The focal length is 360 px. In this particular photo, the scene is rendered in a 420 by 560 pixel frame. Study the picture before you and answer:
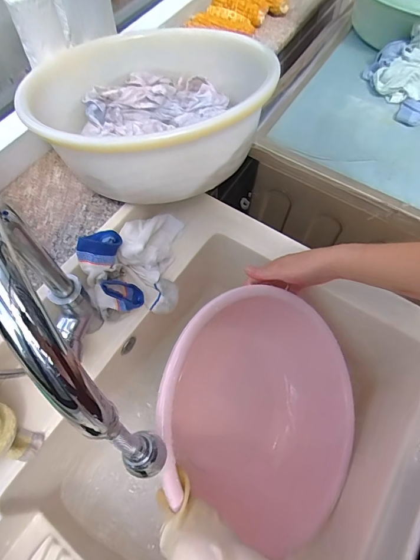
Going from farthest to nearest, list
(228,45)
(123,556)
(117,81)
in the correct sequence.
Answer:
(117,81)
(228,45)
(123,556)

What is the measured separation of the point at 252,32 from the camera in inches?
30.90

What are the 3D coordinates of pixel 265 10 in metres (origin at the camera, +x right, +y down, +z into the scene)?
(0.125, -0.611, 0.824)

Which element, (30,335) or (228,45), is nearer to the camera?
(30,335)

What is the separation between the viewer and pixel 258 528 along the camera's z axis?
49.1 cm

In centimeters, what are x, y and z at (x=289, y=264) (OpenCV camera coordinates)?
(11.0, -2.1, 49.7)

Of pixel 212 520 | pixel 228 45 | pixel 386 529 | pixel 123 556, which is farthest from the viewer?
pixel 228 45

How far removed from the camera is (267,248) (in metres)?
0.598

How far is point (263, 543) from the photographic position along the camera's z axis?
1.579ft

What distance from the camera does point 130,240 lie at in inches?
21.21

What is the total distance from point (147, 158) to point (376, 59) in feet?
1.759

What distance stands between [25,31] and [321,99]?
1.599 feet

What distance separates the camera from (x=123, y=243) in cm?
53.6

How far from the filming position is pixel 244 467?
0.528 meters

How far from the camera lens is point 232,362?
56.2 centimetres

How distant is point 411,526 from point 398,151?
1.813 ft

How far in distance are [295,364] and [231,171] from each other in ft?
1.007

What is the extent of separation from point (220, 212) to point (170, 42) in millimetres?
300

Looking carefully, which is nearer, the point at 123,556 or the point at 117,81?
the point at 123,556

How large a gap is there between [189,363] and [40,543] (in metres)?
0.301

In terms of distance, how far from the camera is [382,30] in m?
0.677

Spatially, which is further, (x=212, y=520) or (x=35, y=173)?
(x=35, y=173)

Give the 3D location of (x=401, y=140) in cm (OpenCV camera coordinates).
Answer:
(33.1, -24.1, 62.7)
